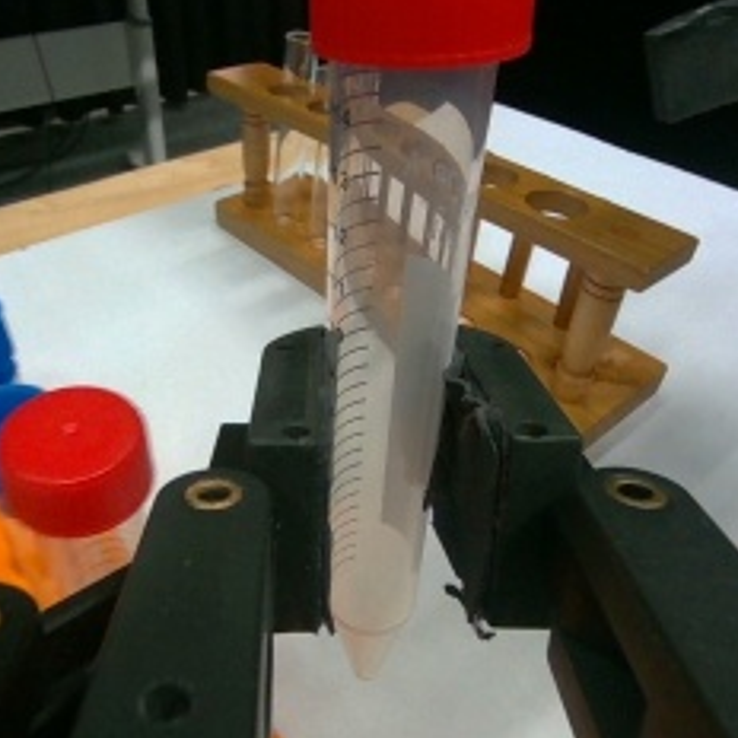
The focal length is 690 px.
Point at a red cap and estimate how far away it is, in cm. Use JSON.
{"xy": [71, 453], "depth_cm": 9.4}
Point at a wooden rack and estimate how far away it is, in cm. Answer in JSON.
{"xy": [618, 249], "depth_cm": 22.2}
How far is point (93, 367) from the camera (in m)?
0.299
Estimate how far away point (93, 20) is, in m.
1.928
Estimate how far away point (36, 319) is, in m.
0.325
